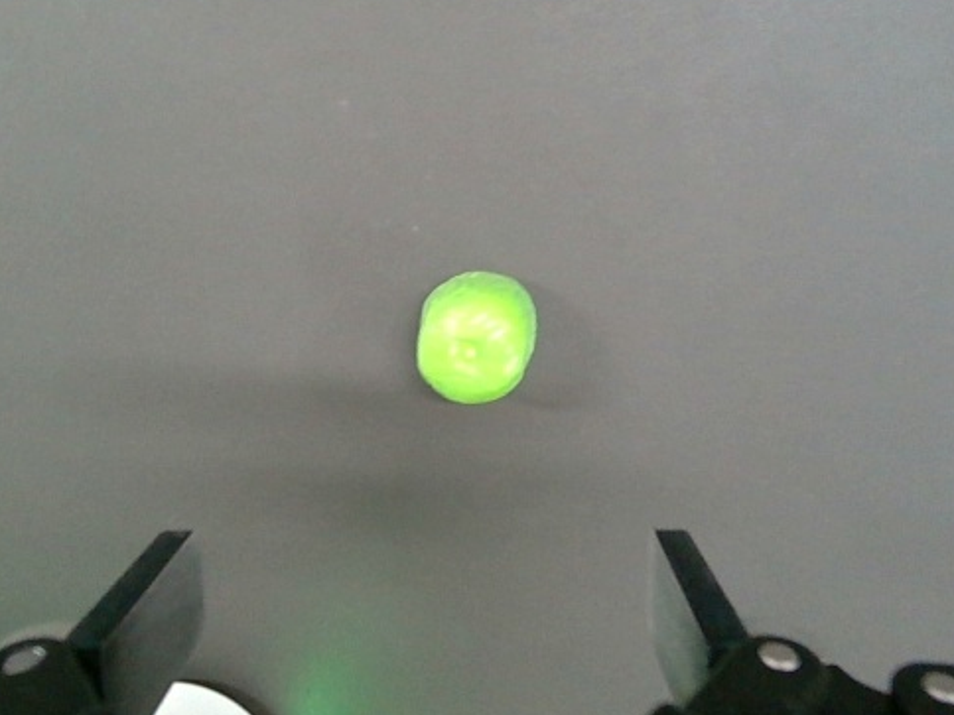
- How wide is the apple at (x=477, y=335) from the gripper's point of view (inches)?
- Roughly 2.6 in
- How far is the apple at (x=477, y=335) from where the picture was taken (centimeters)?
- Roughly 41.1 cm
